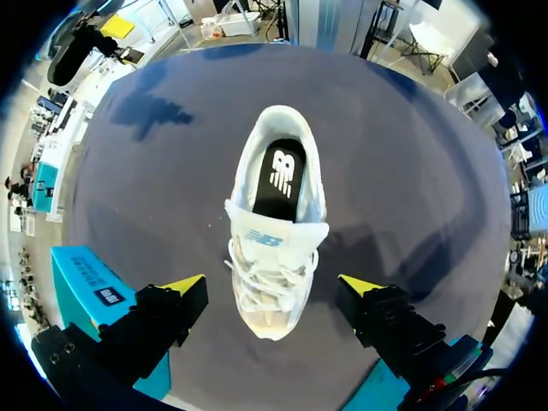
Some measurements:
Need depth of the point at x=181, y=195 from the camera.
28.2 centimetres
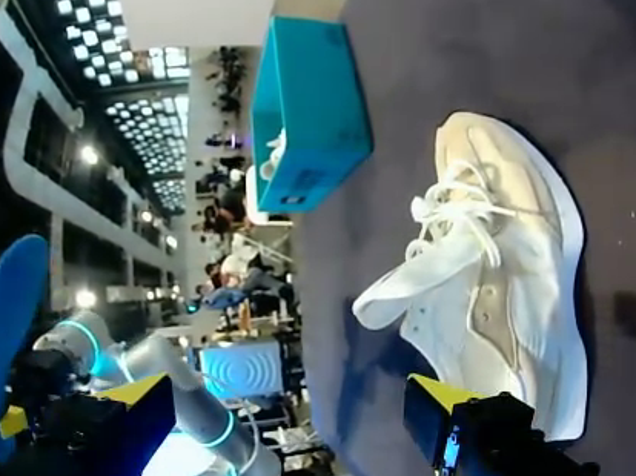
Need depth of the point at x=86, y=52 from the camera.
478.7 centimetres
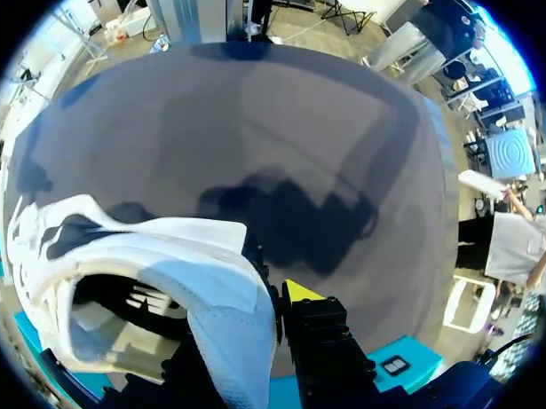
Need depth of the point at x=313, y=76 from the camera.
28.3 centimetres
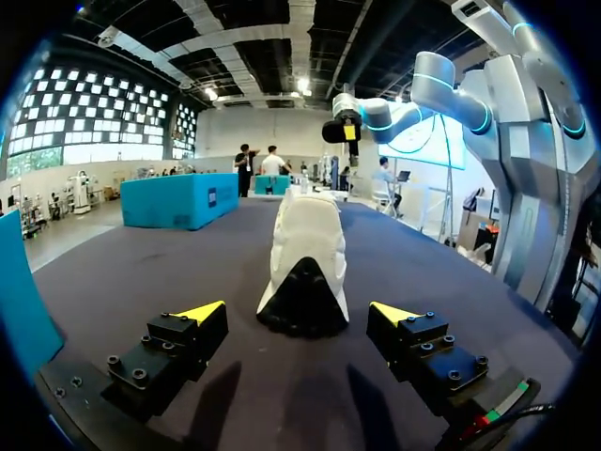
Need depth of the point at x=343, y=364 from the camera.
13.1 centimetres
